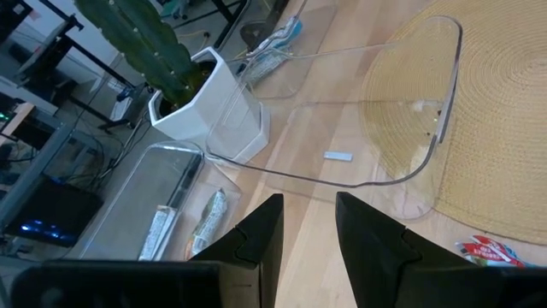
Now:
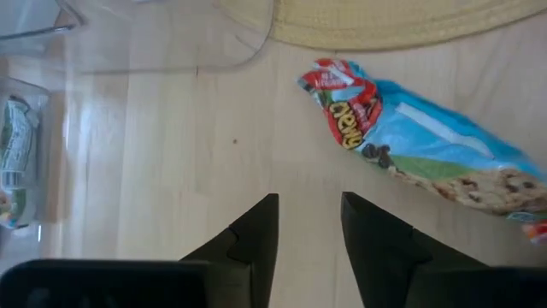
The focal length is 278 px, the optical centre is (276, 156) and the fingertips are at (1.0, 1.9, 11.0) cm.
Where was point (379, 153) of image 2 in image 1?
out of view
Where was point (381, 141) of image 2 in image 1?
out of view
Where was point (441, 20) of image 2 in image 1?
out of view
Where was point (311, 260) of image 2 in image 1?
out of view
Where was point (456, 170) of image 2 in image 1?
out of view
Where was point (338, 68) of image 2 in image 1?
[496, 247]
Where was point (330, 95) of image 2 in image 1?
[485, 262]
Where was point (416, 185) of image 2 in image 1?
out of view
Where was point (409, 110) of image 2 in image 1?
out of view
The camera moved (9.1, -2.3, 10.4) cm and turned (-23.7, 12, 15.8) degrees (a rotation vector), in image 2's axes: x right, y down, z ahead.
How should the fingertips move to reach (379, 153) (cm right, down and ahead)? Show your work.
In image 1: out of view, so can't triangulate
Depth ≈ 13.4 cm
Right of the camera = (x - centre x) * depth / focal length = (379 - 276) * 13.4 / 278 = 5.0 cm
Down from the camera = (y - centre y) * depth / focal length = (153 - 156) * 13.4 / 278 = -0.1 cm
From the fingertips = (right, down, depth) - fingertips = (5.0, -0.1, 13.4) - (1.0, 1.9, 11.0) = (4.0, -2.0, 2.4) cm
Between the fingers? no
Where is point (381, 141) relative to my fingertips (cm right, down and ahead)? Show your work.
In image 1: out of view, so can't triangulate
Depth ≈ 13.2 cm
Right of the camera = (x - centre x) * depth / focal length = (381 - 276) * 13.2 / 278 = 5.0 cm
Down from the camera = (y - centre y) * depth / focal length = (141 - 156) * 13.2 / 278 = -0.7 cm
From the fingertips = (right, down, depth) - fingertips = (5.0, -0.7, 13.2) - (1.0, 1.9, 11.0) = (4.0, -2.6, 2.2) cm
Between the fingers? no
